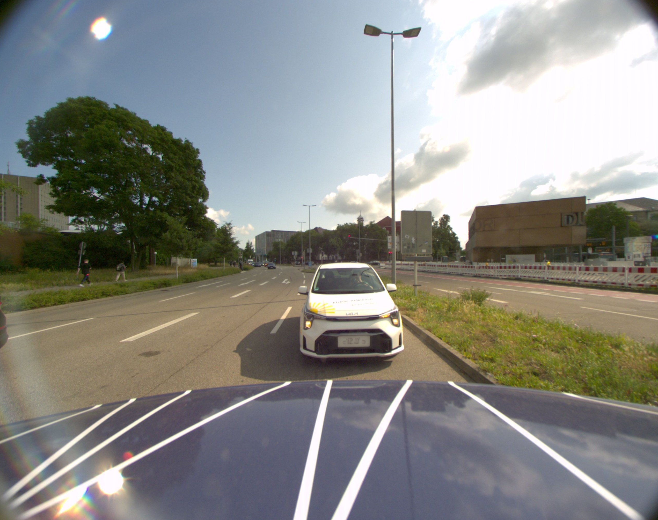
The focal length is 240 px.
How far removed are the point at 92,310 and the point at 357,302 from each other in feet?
37.7

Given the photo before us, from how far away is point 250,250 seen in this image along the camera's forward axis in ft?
160

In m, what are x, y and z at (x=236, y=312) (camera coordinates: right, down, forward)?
(-3.19, 1.82, 8.09)

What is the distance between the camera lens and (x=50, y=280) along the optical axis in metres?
16.8

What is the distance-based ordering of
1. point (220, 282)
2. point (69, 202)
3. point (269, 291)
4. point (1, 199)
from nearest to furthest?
point (1, 199)
point (269, 291)
point (220, 282)
point (69, 202)

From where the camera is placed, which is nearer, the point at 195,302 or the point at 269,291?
the point at 195,302

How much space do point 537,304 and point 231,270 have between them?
30.4 metres

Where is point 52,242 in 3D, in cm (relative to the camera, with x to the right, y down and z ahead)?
(-3070, -190, 2639)

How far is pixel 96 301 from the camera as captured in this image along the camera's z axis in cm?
1112

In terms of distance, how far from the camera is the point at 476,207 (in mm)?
27326

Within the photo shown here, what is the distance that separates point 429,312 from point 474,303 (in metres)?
1.66

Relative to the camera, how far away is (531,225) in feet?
81.3

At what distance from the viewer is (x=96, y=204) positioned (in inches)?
1196

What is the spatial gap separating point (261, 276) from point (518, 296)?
919 inches

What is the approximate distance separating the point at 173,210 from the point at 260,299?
20696 millimetres

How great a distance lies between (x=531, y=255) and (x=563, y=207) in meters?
5.36

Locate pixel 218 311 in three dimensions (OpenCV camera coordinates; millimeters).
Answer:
(-3913, 1843, 8357)

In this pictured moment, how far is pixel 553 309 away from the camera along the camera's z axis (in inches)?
306

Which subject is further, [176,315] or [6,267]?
[6,267]

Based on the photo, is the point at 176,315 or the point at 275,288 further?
the point at 275,288

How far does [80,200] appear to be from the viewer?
21.4 m

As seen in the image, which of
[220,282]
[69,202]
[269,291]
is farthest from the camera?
[69,202]

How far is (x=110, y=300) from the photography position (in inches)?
450
